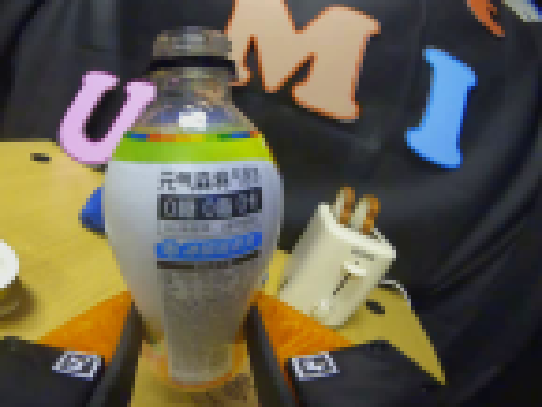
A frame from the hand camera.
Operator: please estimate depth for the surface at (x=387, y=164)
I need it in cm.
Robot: 56.3
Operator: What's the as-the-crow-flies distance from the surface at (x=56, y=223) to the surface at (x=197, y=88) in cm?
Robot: 41.7
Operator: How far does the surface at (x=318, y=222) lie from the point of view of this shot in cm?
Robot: 42.8
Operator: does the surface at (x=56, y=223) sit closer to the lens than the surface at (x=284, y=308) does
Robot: no
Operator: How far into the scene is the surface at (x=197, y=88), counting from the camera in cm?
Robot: 7.6
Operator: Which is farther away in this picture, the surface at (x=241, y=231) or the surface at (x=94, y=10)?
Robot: surface at (x=94, y=10)
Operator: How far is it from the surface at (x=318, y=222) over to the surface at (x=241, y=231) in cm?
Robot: 36.9
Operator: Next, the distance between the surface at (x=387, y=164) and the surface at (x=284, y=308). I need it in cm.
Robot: 53.3
